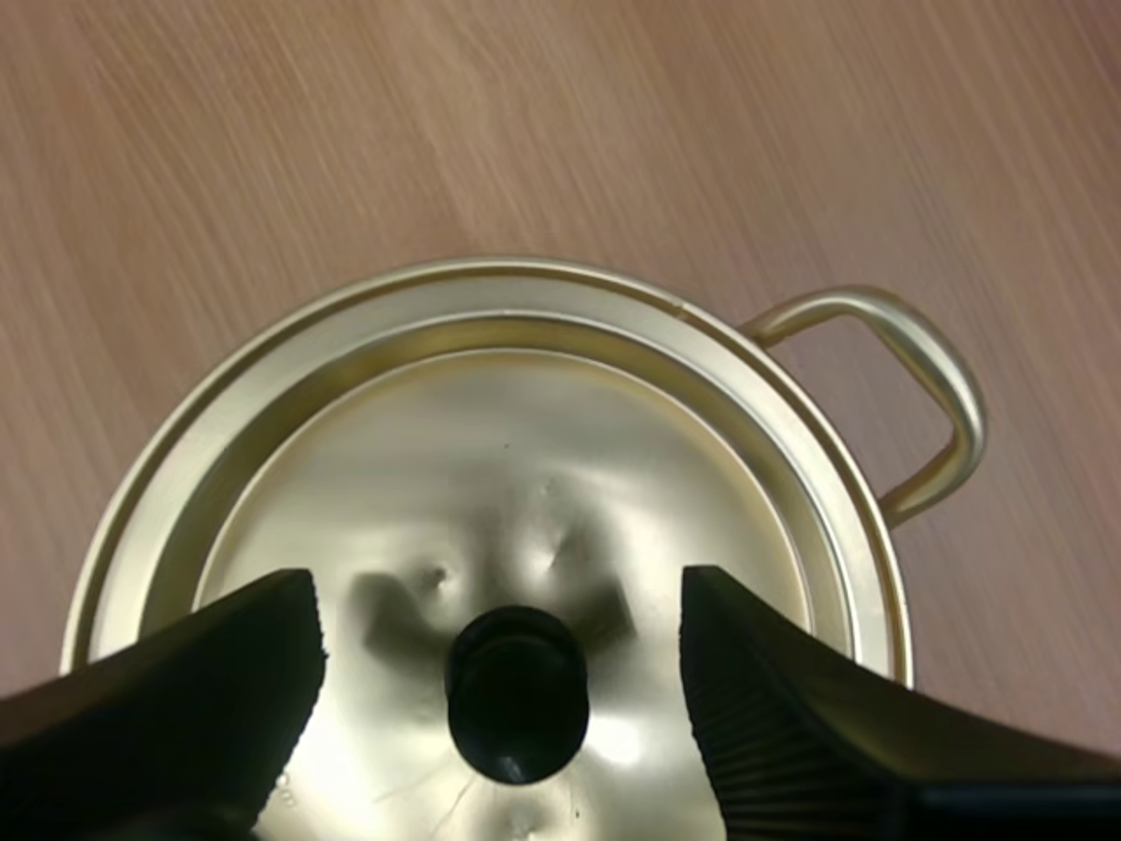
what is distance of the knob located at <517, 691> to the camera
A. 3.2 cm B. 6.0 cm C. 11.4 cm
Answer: C. 11.4 cm
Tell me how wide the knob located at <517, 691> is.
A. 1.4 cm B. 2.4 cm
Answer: B. 2.4 cm
